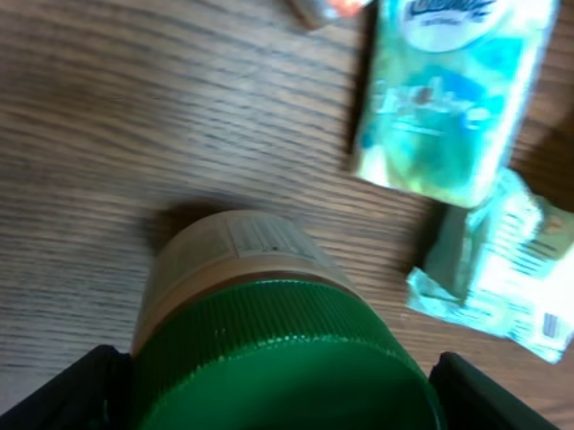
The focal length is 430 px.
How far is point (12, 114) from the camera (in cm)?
15.0
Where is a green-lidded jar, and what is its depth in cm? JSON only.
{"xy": [276, 373], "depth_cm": 7.2}
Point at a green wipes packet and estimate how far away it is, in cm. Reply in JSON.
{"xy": [462, 34], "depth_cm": 13.9}
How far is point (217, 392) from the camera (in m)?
0.071
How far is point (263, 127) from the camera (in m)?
0.172
